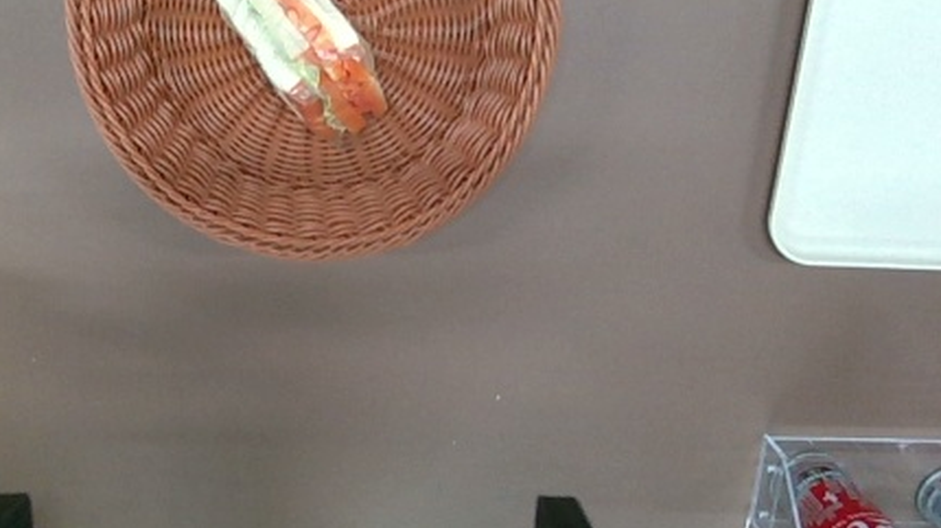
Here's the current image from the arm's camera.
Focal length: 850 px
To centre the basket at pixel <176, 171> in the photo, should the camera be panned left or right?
left
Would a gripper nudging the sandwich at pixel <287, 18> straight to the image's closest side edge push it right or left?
left
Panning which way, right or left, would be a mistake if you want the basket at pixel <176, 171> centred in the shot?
right
